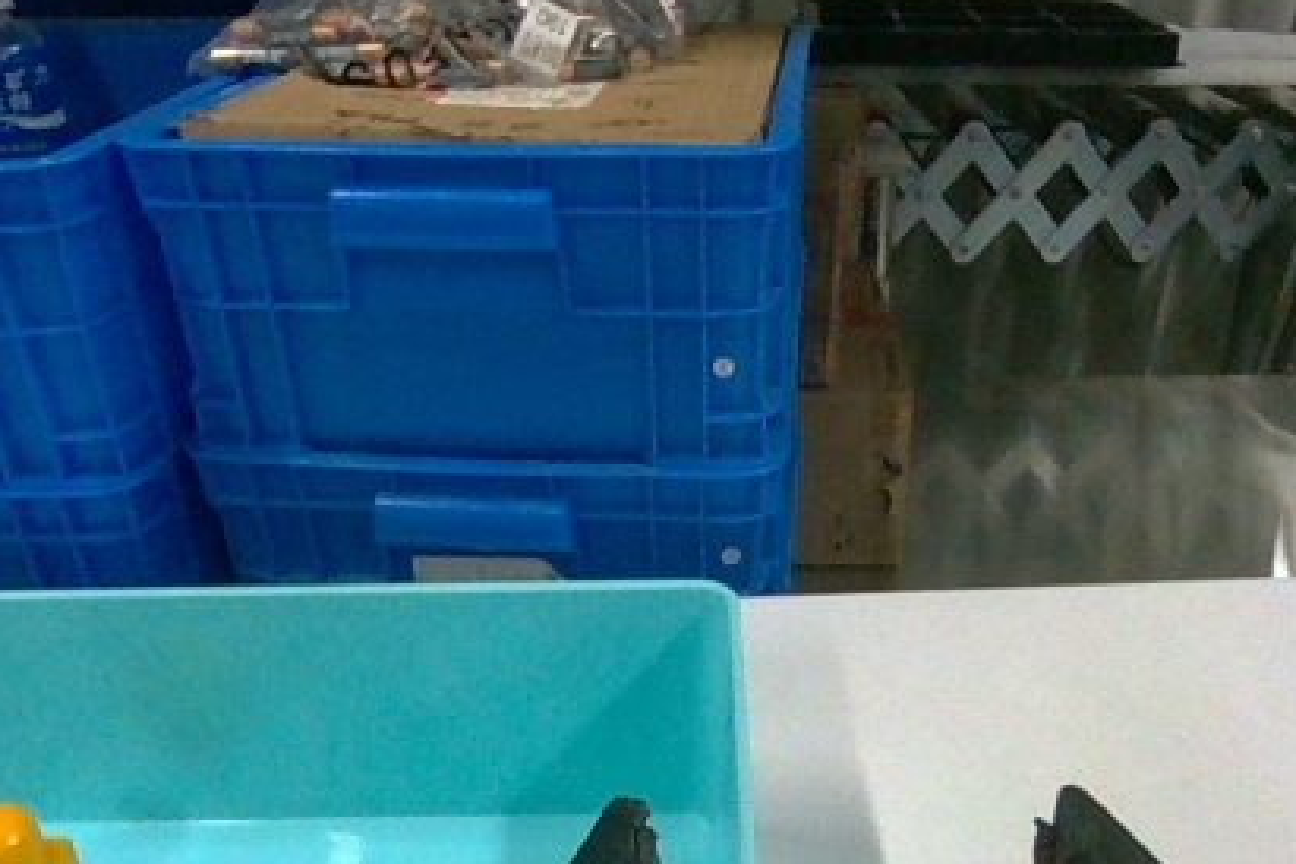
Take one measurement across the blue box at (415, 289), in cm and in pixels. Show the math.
Physical size ≈ 31.0 cm
Edges: (184, 320), (800, 240)
Size in pixels = √((800 − 184)² + (320 − 240)²) = 621 px
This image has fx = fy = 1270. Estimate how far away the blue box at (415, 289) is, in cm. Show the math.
Distance = focal length × physical size / size in pixels = 1270 × 31.0 / 621 = 63.4 cm
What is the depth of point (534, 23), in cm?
76.7
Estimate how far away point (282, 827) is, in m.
0.481
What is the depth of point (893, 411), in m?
1.070
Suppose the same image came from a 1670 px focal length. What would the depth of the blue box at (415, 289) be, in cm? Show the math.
Distance = focal length × physical size / size in pixels = 1670 × 31.0 / 621 = 83.4 cm
